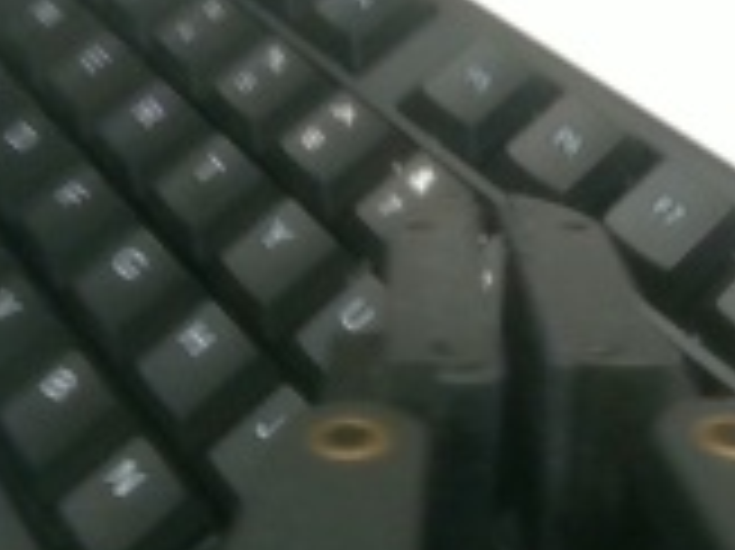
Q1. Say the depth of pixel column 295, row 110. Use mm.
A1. That's 160 millimeters.

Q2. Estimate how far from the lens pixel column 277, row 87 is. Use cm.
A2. About 16.1 centimeters.

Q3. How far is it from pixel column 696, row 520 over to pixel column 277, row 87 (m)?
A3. Straight line: 0.116 meters.

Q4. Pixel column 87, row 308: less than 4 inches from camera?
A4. No.

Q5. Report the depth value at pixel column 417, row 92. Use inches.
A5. I'd say 6.0 inches.

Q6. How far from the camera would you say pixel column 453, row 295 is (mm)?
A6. I'd say 84 millimeters.

